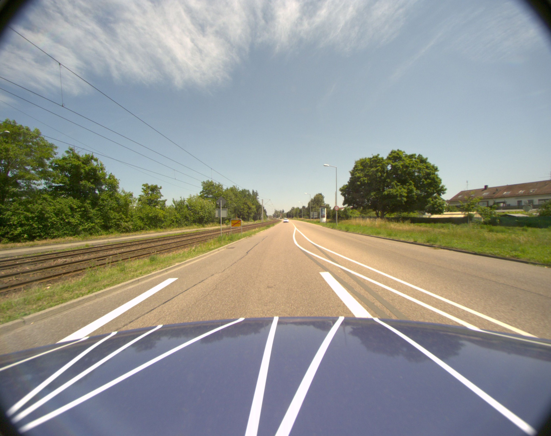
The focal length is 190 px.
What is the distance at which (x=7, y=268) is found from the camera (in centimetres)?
721

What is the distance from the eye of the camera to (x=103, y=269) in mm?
7239

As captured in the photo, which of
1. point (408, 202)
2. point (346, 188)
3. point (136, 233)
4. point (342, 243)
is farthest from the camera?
point (346, 188)

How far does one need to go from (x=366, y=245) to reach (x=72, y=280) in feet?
42.8

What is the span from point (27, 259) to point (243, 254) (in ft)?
34.3

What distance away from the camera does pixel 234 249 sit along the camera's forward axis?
1127cm

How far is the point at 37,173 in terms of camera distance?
15514 mm

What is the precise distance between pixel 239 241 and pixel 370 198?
30414 mm

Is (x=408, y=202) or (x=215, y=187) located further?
(x=215, y=187)

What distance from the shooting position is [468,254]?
8312 mm

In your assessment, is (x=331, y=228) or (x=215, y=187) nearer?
(x=331, y=228)

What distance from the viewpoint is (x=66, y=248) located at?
1291cm

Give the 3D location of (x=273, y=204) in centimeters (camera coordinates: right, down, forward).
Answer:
(-88, -485, 5820)

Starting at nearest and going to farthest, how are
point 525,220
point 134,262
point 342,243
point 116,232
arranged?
point 134,262
point 342,243
point 116,232
point 525,220

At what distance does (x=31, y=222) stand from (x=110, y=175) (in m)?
8.17

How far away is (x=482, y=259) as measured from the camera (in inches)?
306

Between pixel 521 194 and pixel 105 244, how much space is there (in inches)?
3258

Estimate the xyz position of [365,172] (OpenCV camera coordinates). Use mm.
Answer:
(18513, -9963, 40391)

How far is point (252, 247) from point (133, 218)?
777 inches

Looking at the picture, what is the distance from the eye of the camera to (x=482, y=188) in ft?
200

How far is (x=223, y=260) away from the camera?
825cm

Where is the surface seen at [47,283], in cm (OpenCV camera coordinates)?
(-664, 184, 562)

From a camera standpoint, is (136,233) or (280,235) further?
(136,233)
